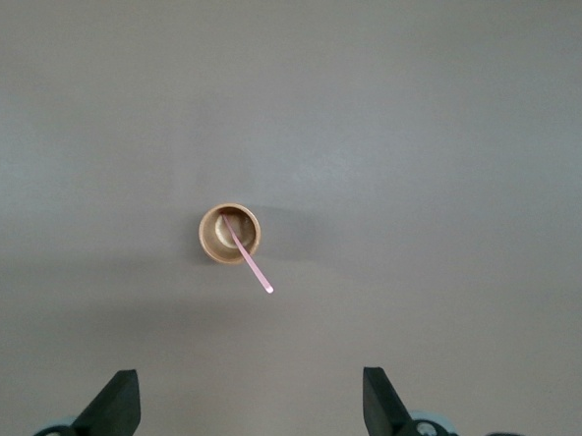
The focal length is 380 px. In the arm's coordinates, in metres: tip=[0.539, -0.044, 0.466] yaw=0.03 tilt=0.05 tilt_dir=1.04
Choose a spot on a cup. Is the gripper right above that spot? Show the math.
Cup: at (216, 240)
Spot straight below the gripper: (260, 251)
Error right in the picture ≈ -0.066 m
Error up in the picture ≈ 0.023 m
Picture right, in the arm's axes = (cos(yaw), sin(yaw)) = (cos(0.03), sin(0.03)) = (1.000, 0.030)
Picture up, in the arm's axes = (-sin(yaw), cos(yaw)) = (-0.030, 1.000)
Move = error right × picture right + error up × picture up = -0.066 × (1.000, 0.030) + 0.023 × (-0.030, 1.000) = (-0.067, 0.021) m
Target = tip + move = (0.539, -0.044) + (-0.067, 0.021) = (0.472, -0.023) m
Length of the move = √((-0.067)² + 0.021²) = 0.070 m
Lined up (within 0.02 m)? 0.070 ≥ 0.02, so no
